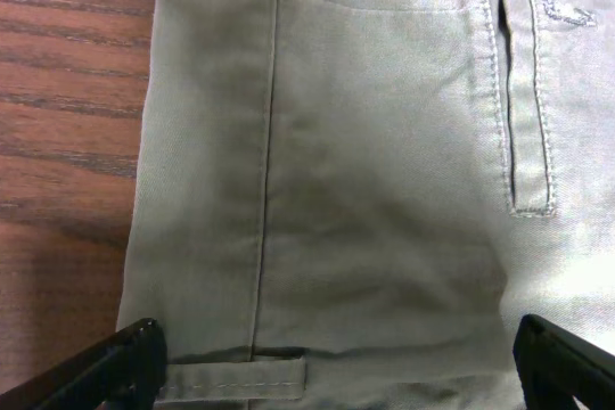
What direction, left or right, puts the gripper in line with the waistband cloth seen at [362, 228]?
For the waistband cloth seen at [362, 228], it's right.

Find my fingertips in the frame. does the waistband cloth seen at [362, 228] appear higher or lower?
The waistband cloth seen at [362, 228] is higher in the frame.

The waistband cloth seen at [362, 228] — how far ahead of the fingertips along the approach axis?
Approximately 2.7 cm.

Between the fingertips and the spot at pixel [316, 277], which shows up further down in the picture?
The fingertips are further down in the picture.

